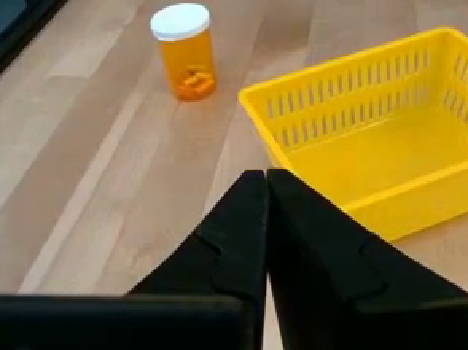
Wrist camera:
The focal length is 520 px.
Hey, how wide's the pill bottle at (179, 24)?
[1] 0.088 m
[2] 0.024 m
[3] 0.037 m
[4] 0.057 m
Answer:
3
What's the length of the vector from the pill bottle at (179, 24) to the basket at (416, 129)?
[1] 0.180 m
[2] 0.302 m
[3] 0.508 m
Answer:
1
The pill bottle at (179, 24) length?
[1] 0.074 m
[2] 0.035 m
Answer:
1
